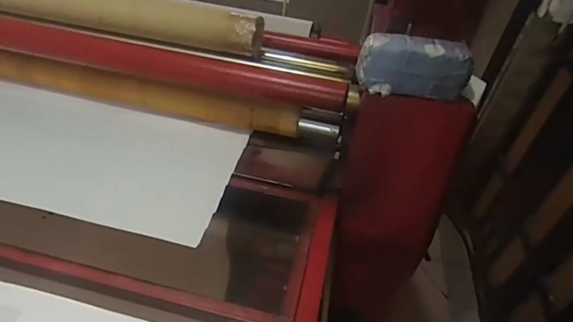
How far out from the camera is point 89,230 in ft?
3.122

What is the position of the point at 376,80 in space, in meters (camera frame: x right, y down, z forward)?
(0.201, -0.181, 0.909)

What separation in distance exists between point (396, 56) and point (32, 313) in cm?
87.5

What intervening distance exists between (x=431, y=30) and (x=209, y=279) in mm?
904

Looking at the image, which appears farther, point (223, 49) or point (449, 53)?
point (223, 49)

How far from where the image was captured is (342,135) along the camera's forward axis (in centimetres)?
109.4

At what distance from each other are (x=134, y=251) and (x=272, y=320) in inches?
18.78

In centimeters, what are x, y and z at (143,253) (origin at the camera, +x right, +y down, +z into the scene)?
(-37.9, 24.4, 101.7)

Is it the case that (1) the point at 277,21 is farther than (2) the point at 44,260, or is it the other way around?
(1) the point at 277,21

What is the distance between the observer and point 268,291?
4.593 ft

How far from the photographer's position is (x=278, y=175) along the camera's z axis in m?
1.054

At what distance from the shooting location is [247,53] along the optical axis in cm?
105.5

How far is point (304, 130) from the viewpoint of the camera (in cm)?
108.7

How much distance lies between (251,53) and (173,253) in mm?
568

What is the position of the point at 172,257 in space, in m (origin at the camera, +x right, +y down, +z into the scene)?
(-0.306, 0.257, 1.031)

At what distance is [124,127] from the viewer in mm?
1072

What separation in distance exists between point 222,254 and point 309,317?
38.6 centimetres

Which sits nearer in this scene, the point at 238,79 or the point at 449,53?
the point at 449,53

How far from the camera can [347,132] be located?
1.060 m

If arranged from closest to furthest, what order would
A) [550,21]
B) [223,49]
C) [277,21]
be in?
1. [223,49]
2. [277,21]
3. [550,21]

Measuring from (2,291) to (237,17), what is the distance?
31.85 inches

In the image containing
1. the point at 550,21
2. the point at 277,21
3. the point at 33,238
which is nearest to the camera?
the point at 33,238

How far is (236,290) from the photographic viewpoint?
1430 mm
